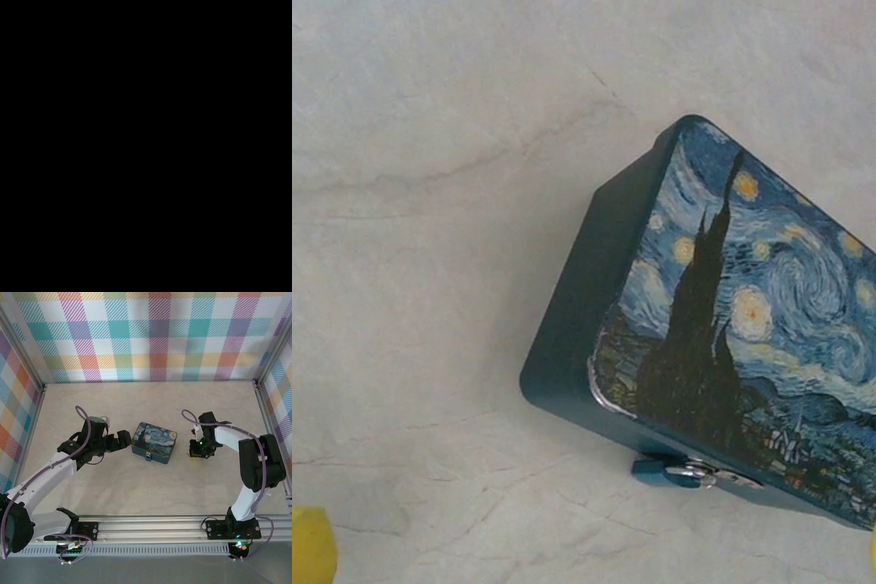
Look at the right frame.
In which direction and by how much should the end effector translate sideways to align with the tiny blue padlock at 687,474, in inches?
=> right by 1.6
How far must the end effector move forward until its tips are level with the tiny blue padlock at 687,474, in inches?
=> 4.7
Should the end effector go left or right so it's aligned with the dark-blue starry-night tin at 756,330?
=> right
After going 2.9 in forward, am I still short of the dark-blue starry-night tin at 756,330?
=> yep
